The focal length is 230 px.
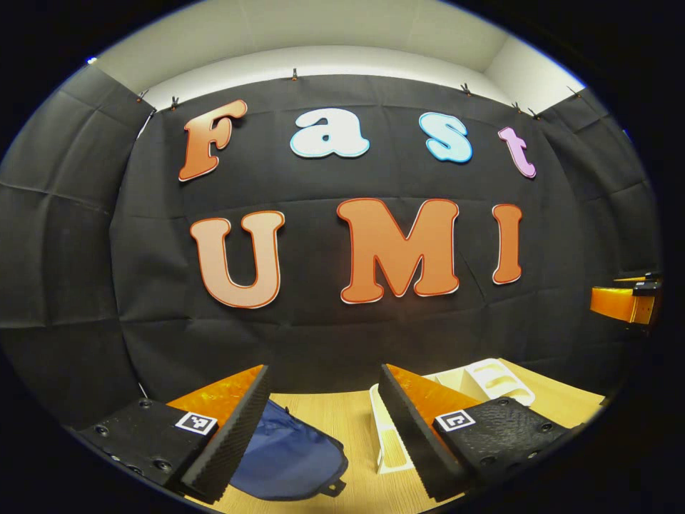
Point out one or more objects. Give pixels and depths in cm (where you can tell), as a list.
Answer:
- white bookshelf [489, 379]: 42.3 cm
- dark blue schoolbag [291, 456]
- wooden table [350, 422]: 55.8 cm

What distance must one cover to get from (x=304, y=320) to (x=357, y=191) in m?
0.520

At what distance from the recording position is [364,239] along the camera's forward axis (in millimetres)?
719

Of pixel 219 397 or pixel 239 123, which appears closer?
pixel 219 397

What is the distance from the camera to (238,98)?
2.346 feet

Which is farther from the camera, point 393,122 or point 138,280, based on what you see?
point 393,122

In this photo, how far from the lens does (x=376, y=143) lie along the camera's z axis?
0.739m

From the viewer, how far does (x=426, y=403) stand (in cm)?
8.7

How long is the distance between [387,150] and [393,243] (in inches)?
15.33

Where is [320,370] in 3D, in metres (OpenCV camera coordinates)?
(-0.072, 0.462, 0.726)

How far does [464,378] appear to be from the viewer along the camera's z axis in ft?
1.655

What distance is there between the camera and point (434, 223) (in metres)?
0.731

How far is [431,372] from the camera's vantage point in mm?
731

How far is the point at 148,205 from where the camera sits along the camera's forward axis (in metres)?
0.665

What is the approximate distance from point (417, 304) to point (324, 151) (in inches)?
26.74

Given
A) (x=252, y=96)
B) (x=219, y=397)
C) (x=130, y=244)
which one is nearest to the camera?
(x=219, y=397)

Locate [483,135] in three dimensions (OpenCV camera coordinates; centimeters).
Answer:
(65.9, -61.9, 74.8)

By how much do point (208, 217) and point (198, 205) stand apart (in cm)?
7.9
